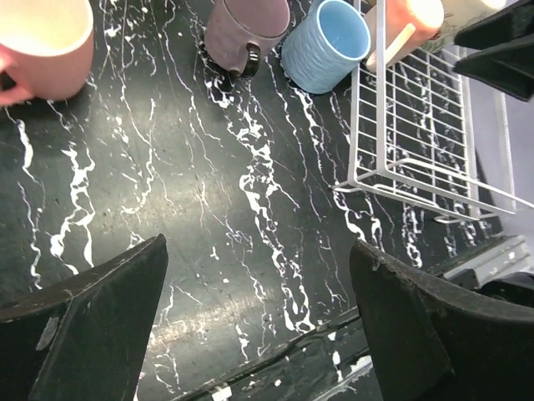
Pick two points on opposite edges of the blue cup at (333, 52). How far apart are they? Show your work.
Real size: about 9.6 cm
Edges: (298, 26), (355, 68)
Size in the image = sqrt((355 - 298)^2 + (68 - 26)^2) = 71 px
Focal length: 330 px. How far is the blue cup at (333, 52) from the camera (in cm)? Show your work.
Distance from the camera = focal length * real size / size in the image = 330 * 9.6 / 71 = 44.6 cm
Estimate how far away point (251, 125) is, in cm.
43.8
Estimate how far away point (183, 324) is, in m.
0.35
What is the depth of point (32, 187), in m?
0.32
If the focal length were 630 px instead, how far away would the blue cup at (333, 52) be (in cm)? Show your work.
Distance from the camera = focal length * real size / size in the image = 630 * 9.6 / 71 = 85.2 cm
